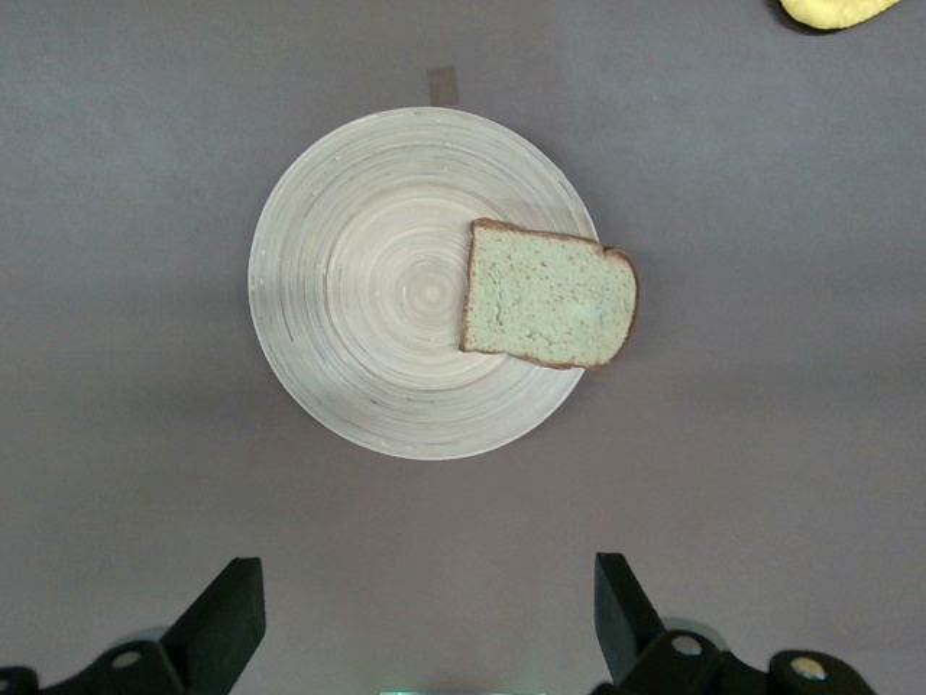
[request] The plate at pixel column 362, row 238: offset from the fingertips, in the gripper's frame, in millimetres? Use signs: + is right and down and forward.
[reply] [-82, -134, 339]
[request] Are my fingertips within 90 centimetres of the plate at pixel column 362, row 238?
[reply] Yes.
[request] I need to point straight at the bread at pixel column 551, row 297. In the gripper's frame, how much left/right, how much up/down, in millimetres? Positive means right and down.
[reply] [80, -82]
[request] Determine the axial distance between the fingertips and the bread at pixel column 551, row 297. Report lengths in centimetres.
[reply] 30.9
